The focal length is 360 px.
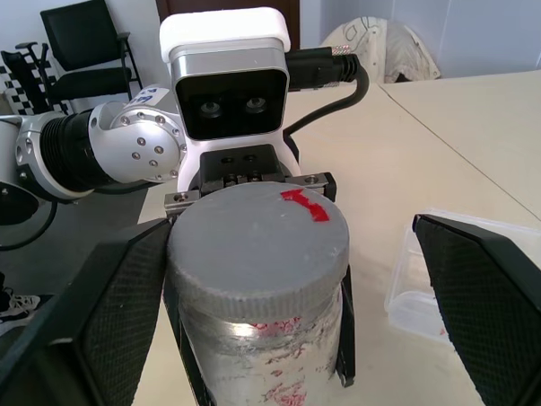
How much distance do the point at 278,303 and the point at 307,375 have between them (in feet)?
0.11

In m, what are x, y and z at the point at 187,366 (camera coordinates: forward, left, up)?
(0.111, 0.026, -0.051)

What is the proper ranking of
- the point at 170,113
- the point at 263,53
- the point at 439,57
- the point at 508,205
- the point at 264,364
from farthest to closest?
1. the point at 439,57
2. the point at 508,205
3. the point at 170,113
4. the point at 263,53
5. the point at 264,364

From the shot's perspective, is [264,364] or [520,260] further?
[264,364]

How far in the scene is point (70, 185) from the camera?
0.26m

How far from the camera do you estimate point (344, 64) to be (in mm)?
151

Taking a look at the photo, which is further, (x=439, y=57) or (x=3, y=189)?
(x=439, y=57)

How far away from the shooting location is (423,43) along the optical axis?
1.17 meters

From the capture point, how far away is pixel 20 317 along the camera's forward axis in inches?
49.79

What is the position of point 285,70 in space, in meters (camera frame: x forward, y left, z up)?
(0.128, -0.006, 0.048)

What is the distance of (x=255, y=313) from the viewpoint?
0.08m

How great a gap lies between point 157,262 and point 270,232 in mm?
29

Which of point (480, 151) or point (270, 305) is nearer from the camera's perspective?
point (270, 305)

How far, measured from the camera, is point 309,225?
9.4 cm

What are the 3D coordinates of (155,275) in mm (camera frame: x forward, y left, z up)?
(84, 27, -17)

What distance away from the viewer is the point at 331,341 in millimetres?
100

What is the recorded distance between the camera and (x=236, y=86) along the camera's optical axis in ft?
0.43

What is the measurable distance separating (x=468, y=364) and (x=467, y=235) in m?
0.03

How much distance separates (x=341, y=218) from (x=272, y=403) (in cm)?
5.5

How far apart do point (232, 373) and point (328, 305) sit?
31 millimetres

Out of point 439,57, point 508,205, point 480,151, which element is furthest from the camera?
point 439,57

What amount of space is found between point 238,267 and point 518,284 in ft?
0.18

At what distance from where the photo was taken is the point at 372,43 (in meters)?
1.25
